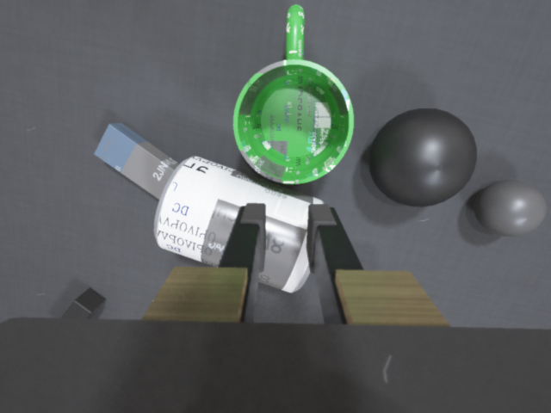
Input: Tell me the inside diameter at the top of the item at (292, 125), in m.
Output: 0.067 m
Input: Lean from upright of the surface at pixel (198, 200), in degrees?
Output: 59 degrees
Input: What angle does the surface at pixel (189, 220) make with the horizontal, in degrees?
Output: 9 degrees
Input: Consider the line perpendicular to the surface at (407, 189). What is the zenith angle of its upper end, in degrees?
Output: 39 degrees
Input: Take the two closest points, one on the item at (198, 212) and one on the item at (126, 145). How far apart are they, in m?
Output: 0.005 m
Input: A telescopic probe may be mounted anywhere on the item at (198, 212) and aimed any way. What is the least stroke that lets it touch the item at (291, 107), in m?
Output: 0.011 m
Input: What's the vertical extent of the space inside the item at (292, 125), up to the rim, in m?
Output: 0.060 m
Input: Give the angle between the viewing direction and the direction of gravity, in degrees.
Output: 19 degrees
